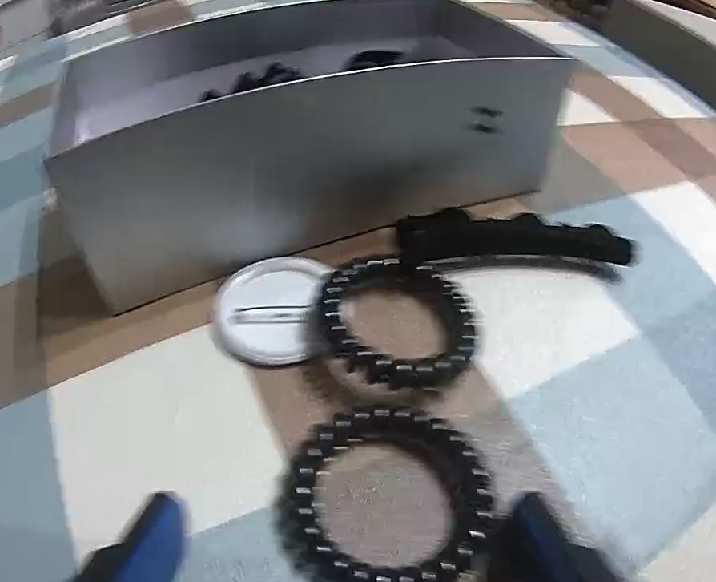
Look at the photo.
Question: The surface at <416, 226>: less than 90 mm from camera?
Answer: no

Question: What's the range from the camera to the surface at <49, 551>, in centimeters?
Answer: The depth is 10.0 cm.

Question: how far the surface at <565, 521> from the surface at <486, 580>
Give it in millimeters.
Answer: I get 28 mm.

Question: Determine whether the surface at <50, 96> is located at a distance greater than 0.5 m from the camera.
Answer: no

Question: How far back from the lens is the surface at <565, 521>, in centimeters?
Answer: It's about 11.1 cm away.

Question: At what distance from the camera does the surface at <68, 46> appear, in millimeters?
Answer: Roughly 389 mm.

